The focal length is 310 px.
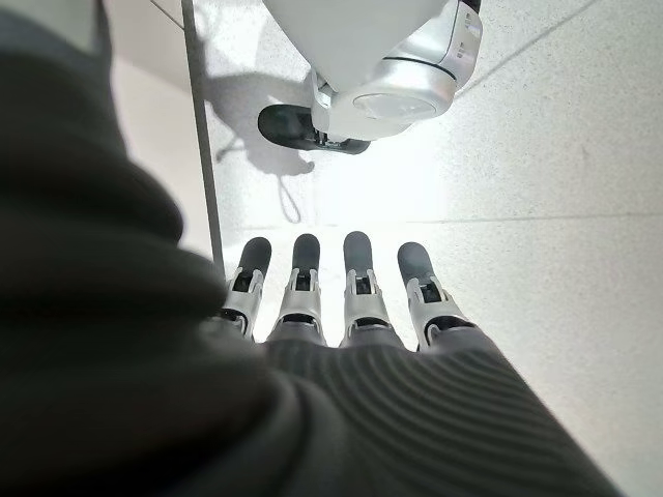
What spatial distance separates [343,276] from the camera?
0.545 meters

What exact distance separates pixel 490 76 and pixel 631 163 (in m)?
0.257

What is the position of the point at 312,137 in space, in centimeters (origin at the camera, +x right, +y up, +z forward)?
(1.1, 17.2, 46.3)

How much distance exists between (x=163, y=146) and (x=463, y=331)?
369mm

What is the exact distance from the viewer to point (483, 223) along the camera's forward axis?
501 mm

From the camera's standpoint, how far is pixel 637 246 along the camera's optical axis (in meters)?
0.484

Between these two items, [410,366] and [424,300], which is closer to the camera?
[410,366]

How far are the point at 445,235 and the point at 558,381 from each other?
0.341 meters

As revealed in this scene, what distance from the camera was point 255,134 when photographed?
0.502 metres

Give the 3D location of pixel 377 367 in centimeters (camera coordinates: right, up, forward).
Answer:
(1.5, -2.4, 6.4)

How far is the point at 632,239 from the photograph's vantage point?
1.582ft

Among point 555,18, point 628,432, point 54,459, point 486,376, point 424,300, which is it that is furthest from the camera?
point 628,432

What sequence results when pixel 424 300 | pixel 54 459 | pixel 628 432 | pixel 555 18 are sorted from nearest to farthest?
pixel 54 459, pixel 424 300, pixel 555 18, pixel 628 432

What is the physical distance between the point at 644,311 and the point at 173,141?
0.779 meters

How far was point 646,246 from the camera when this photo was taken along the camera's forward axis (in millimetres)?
482

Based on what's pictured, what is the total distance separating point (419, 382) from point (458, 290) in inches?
20.85

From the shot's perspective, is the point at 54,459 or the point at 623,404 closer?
the point at 54,459

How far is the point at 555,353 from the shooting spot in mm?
535

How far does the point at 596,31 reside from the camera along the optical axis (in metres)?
0.427

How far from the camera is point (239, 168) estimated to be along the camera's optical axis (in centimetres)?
51.4

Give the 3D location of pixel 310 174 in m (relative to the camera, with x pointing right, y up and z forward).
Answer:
(0.009, 0.128, 0.511)

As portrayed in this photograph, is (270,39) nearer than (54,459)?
No

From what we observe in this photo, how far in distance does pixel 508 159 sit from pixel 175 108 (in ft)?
1.592
